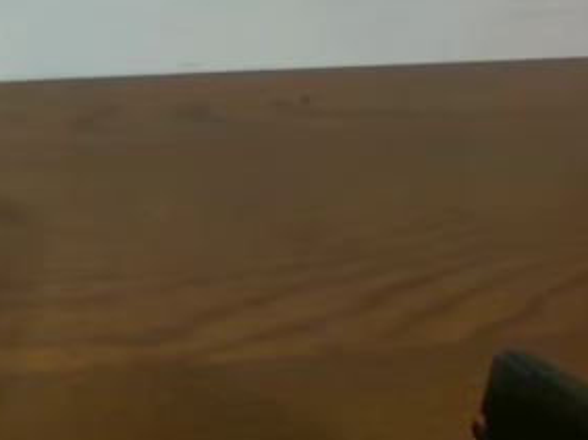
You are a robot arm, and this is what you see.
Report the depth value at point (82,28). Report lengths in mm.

About 560 millimeters

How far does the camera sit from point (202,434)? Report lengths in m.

About 0.297 meters

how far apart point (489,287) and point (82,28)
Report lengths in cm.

About 38.6 centimeters

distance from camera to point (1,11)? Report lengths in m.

About 0.531 meters

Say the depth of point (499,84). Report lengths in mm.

About 649 millimeters

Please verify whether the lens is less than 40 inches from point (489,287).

Yes

